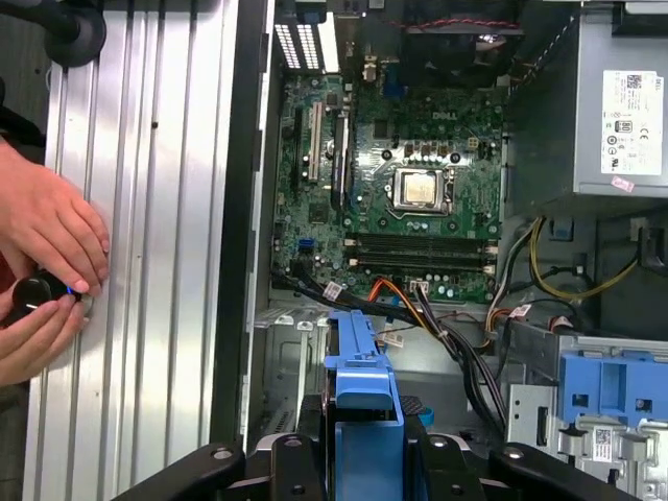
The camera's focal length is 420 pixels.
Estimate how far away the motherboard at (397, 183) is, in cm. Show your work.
Real size ≈ 24.5 cm
Endpoints: (278, 175), (499, 190)
Apparent size = √((499 - 278)² + (190 - 175)²) = 222 px
Distance from the camera = focal length × real size / apparent size = 420 × 24.5 / 222 = 46.4 cm
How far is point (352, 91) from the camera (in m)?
0.405
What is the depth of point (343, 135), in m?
0.395
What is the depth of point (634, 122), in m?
0.306
